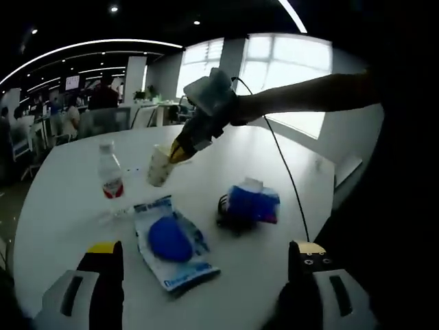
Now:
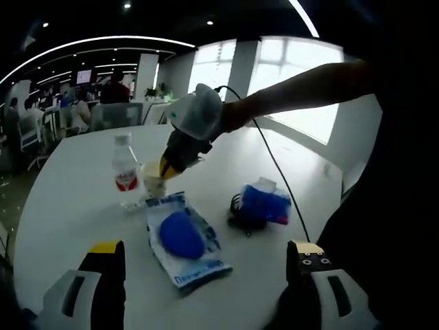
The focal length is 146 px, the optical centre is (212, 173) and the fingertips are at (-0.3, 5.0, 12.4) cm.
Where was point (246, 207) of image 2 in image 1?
[234, 208]
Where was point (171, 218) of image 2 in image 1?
[160, 222]
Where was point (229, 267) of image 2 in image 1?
[217, 270]
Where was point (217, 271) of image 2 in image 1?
[205, 273]
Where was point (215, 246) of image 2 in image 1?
[203, 249]
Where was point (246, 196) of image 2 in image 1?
[233, 197]
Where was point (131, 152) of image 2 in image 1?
[115, 161]
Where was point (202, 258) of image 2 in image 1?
[191, 261]
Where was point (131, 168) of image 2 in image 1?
[117, 175]
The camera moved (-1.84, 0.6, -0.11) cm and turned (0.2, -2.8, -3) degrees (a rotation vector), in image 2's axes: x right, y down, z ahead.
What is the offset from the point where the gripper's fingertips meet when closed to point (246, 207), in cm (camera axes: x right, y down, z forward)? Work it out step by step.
In image 1: (234, 208)
Lens distortion: small
Without the rotation = (234, 208) rotated by (-0.2, 2.8, 3) degrees = (239, 210)
Disparity in x = 239 - 246 = -7 px, too small to triangulate
Depth by eye ≈ 32.3 cm
Right of the camera ≈ 7.8 cm
Down from the camera ≈ 7.6 cm
Offset = (right, down, depth) - fingertips = (7.8, 7.6, 32.3) - (-0.3, 5.0, 12.4) = (8.1, 2.6, 19.9) cm
If I closed now, would that point be between the fingertips? no
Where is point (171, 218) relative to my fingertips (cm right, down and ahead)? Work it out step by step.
In image 1: (160, 222)
Lens distortion: small
Without the rotation = (160, 222) rotated by (-0.2, 2.8, 3) degrees = (165, 219)
Disparity in x = 165 - 171 = -6 px, too small to triangulate
Depth by eye ≈ 28.4 cm
Right of the camera ≈ -8.4 cm
Down from the camera ≈ 9.2 cm
Offset = (right, down, depth) - fingertips = (-8.4, 9.2, 28.4) - (-0.3, 5.0, 12.4) = (-8.1, 4.2, 16.0) cm
If I closed now, would that point be between the fingertips? no
